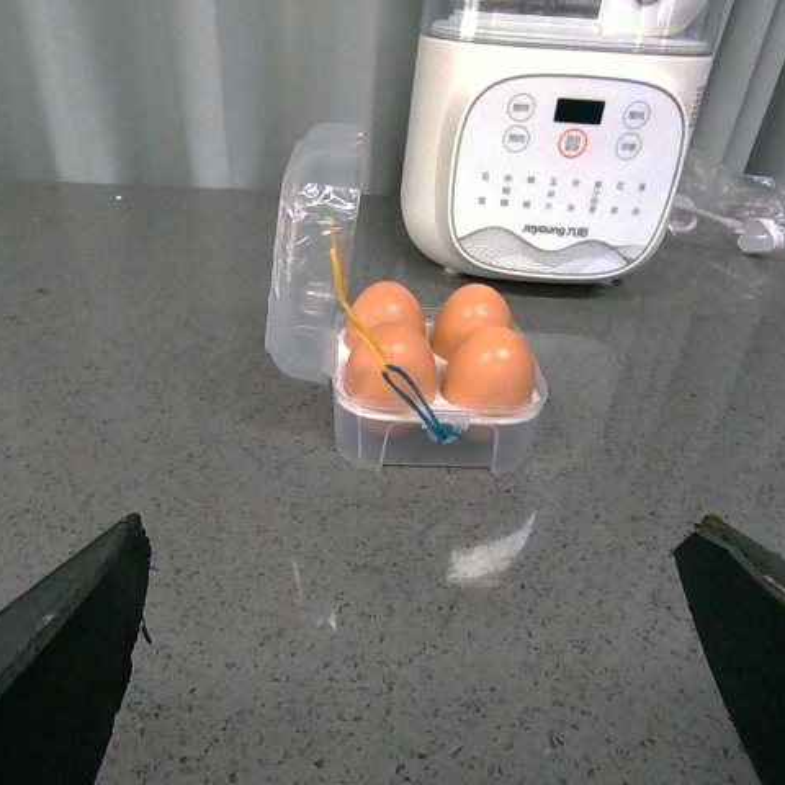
Q1. Is the top egg near (x=475, y=309) on the gripper's right or left side?
A1. right

Q2. From the fingertips, how far forward (along the gripper axis) is the top egg near (x=475, y=309) (millimetres)? Number only.
A2. 233

